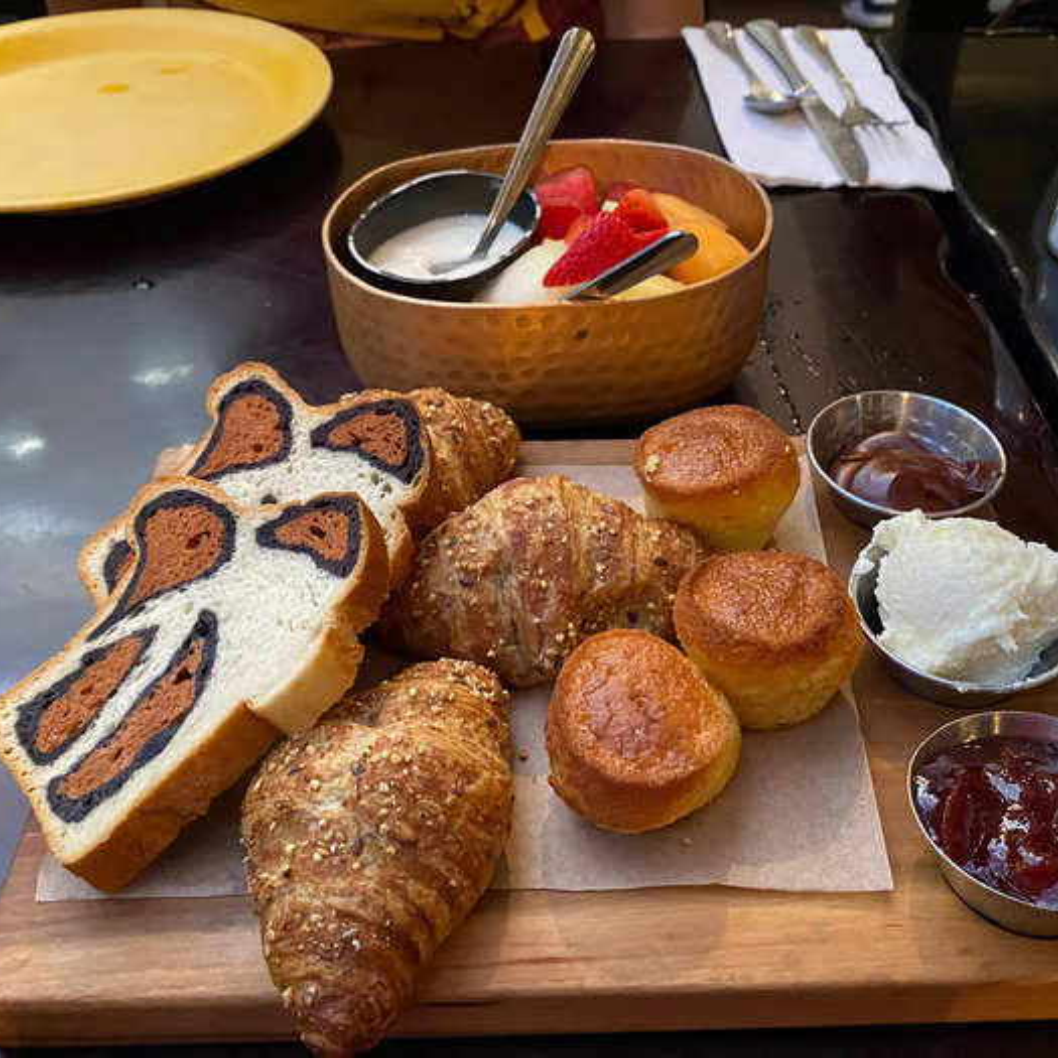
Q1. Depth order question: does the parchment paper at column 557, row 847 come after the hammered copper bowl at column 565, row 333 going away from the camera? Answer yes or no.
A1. no

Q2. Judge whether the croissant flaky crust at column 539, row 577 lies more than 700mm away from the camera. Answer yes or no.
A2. no

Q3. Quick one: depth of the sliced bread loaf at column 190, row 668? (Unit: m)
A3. 0.425m

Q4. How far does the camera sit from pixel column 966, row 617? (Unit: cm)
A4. 43.2cm

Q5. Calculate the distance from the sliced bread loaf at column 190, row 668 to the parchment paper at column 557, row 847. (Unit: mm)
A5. 113mm

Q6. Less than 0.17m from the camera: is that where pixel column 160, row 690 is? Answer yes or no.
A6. no

